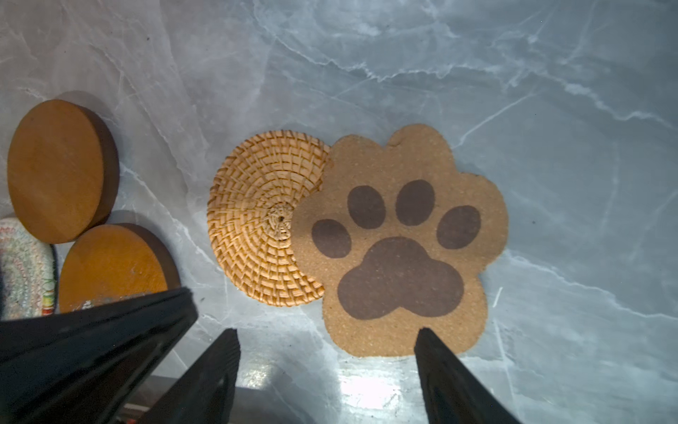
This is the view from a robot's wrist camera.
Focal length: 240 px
What's the minimum gripper opening that fits around the brown paw-print coaster at (401, 230)?
A: 11.7 centimetres B: 32.9 centimetres C: 19.7 centimetres D: 55.1 centimetres
A

What is the Euclidean distance between the tan rattan coaster at (269, 174) and the brown wooden disc at (62, 158)?
A: 25.3 centimetres B: 17.9 centimetres
B

I want to know how far the brown paw-print coaster at (401, 230) is from the camera.
A: 9.0 centimetres B: 13.6 centimetres C: 6.0 centimetres
B

distance from camera to the tan rattan coaster at (269, 174)?
A: 7.4 centimetres B: 15.5 centimetres C: 32.7 centimetres D: 3.5 centimetres
B

